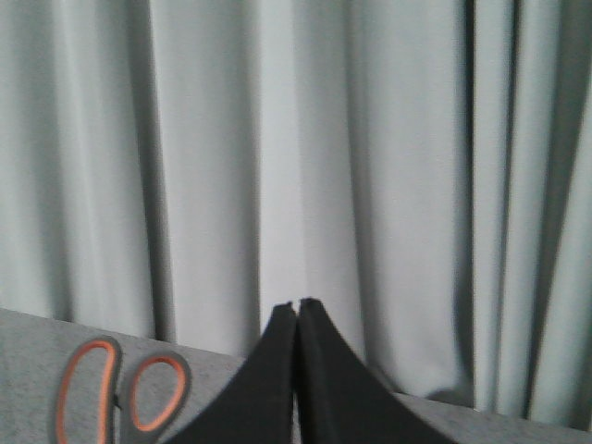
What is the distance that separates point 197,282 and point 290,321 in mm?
489

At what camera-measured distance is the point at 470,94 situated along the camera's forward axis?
429 mm

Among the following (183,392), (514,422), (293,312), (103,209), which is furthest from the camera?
(103,209)

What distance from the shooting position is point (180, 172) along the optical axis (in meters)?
0.521

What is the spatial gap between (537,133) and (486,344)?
21.5 centimetres

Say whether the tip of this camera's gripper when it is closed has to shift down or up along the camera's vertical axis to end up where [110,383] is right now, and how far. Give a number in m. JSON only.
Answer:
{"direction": "down", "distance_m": 0.066}

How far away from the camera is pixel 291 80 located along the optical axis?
0.459 meters

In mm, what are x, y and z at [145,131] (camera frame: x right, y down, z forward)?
(-192, -101, 568)

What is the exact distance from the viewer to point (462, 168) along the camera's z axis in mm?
445

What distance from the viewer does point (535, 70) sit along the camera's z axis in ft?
1.281

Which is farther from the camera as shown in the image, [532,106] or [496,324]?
[496,324]

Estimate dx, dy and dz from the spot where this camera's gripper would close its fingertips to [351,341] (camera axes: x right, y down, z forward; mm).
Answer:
(58, 114, 396)

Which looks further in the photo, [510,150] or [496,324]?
[496,324]

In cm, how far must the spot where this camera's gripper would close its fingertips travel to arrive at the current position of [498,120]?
36.2

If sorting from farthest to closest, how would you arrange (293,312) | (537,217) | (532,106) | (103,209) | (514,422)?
(103,209), (514,422), (537,217), (532,106), (293,312)

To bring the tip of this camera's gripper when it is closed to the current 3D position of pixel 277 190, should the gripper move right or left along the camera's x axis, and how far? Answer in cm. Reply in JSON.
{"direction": "left", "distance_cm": 2.5}

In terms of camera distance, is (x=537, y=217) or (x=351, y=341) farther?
(x=351, y=341)

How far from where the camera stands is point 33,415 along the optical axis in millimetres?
455

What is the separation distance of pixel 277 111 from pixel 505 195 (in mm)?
242

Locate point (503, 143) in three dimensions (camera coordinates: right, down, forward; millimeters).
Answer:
(186, -63, 415)

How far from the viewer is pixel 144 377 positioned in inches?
20.43

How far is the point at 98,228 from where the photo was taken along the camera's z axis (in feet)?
1.873

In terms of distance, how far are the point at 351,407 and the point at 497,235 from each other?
16.05 inches

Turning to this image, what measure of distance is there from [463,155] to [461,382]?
0.846 feet

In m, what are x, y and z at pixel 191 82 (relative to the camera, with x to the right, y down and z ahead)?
(-0.119, -0.142, 0.498)

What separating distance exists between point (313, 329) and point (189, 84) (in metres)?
0.453

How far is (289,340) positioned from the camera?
0.296 ft
